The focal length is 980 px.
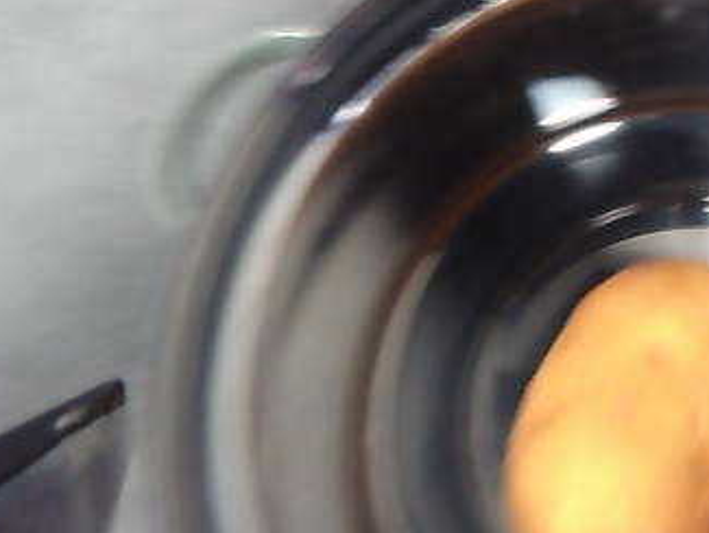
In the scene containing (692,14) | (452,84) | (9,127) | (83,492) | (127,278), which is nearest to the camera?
(83,492)

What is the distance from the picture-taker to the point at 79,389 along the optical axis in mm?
415

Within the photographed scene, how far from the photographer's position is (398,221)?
0.905 feet

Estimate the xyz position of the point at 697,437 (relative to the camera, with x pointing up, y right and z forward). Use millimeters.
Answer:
(-39, 78, 219)

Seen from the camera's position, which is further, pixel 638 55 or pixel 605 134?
pixel 605 134

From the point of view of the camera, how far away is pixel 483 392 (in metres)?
0.306

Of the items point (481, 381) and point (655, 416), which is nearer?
point (655, 416)

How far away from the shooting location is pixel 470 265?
0.981ft

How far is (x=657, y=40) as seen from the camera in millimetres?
255

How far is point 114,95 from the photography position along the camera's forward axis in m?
0.464

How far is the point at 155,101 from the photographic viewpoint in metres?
0.453

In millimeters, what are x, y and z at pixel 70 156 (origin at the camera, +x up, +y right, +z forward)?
(50, -126, 461)

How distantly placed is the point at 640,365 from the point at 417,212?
0.082 m

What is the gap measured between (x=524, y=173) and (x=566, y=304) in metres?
0.048

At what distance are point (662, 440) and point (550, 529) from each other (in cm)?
3.5

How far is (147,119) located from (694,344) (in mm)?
296

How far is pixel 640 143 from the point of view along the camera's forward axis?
0.949 feet

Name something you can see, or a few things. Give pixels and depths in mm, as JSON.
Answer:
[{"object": "orange-brown potato", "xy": [638, 442], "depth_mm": 221}]
